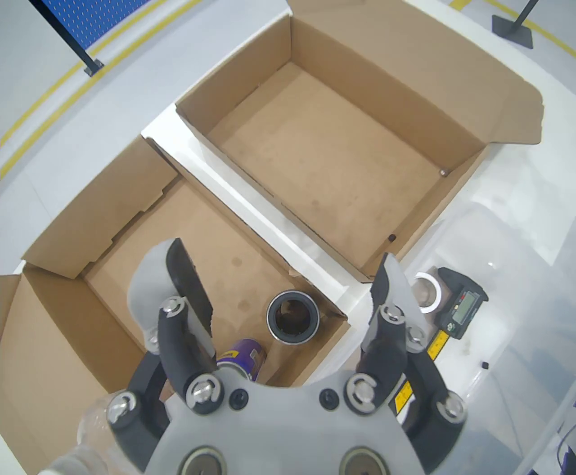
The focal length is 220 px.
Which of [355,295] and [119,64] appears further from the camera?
[119,64]

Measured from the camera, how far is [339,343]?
26.1 cm

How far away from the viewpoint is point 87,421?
0.410 feet

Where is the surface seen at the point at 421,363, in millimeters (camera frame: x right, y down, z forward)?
(52, 44, 79)

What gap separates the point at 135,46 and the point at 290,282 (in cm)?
214.2

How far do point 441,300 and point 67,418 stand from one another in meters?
0.464

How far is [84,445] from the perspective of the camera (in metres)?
0.108

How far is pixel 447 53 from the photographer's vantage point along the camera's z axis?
320 mm

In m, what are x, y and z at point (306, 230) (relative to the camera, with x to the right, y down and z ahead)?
(0.026, -0.018, 0.247)

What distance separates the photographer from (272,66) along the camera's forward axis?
0.322 metres

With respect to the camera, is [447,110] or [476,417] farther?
[476,417]

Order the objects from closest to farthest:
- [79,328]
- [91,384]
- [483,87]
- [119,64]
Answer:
[91,384] < [79,328] < [483,87] < [119,64]

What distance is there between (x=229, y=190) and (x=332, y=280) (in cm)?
19.0

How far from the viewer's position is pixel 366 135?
30.9 cm

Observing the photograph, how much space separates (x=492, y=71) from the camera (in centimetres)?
31.4

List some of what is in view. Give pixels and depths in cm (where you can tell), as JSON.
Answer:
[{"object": "black ring", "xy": [292, 316]}, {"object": "spray can", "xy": [240, 357], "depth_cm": 19.6}]

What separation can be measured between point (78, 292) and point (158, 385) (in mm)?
289

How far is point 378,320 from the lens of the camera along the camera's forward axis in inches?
3.42
